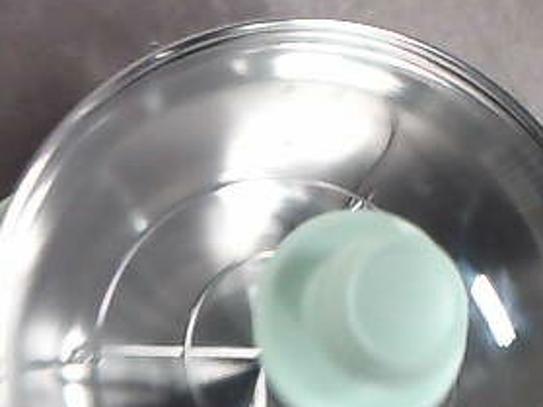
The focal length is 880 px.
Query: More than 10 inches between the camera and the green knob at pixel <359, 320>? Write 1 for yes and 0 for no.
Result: 0
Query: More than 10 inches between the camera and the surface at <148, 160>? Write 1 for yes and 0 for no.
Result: 0
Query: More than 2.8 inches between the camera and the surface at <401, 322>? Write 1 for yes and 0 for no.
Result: 1
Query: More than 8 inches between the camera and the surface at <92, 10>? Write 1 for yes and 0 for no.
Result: 1
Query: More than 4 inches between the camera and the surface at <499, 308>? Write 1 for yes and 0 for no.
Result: 1
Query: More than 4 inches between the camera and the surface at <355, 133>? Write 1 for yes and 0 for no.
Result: 1
